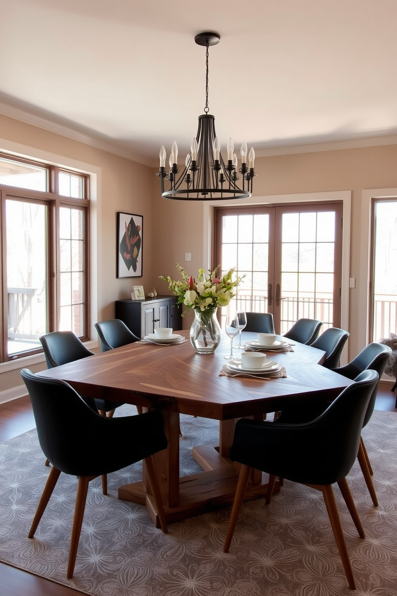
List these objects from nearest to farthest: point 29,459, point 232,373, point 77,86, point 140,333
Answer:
point 232,373
point 29,459
point 77,86
point 140,333

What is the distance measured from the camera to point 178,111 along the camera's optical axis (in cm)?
411

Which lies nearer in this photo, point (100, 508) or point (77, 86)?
point (100, 508)

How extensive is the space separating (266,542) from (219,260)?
13.9 feet

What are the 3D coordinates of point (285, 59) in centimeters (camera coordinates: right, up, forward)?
(59, 163, 301)

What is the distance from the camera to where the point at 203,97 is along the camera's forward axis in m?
3.76

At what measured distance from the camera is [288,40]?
2.75 m

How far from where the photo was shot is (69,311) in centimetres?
496

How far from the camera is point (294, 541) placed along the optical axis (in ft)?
6.83

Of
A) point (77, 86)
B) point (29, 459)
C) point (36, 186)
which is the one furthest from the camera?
point (36, 186)

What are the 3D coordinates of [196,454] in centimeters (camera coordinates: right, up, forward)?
(-1, -104, 292)

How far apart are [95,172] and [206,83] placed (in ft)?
6.96

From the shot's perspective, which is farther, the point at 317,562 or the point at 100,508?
the point at 100,508

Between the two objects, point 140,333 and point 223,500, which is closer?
point 223,500

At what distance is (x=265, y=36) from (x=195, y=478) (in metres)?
2.68

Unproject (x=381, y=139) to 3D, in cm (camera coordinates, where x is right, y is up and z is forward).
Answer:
(200, 173, 480)

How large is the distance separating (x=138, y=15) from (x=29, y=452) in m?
2.85

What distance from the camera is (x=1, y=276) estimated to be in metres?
3.98

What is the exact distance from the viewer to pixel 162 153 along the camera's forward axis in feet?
8.78

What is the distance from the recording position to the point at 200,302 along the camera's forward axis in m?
2.62

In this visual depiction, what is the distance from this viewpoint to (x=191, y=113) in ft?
13.7

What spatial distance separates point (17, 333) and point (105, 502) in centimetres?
237

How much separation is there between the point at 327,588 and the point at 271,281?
4111 mm
